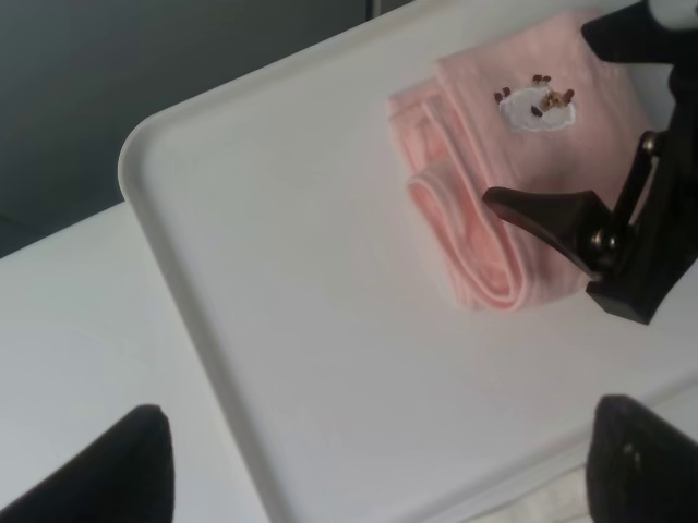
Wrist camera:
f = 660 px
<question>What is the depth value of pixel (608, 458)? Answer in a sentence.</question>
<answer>The depth of pixel (608, 458) is 9.9 cm.</answer>
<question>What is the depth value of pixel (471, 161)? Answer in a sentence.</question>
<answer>The depth of pixel (471, 161) is 35.8 cm.</answer>
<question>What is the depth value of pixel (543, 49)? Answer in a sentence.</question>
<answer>The depth of pixel (543, 49) is 37.9 cm.</answer>
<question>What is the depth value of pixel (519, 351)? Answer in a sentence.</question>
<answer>The depth of pixel (519, 351) is 38.3 cm.</answer>
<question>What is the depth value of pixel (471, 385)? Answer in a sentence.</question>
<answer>The depth of pixel (471, 385) is 38.0 cm.</answer>
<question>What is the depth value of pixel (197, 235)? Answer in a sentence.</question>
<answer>The depth of pixel (197, 235) is 39.4 cm.</answer>
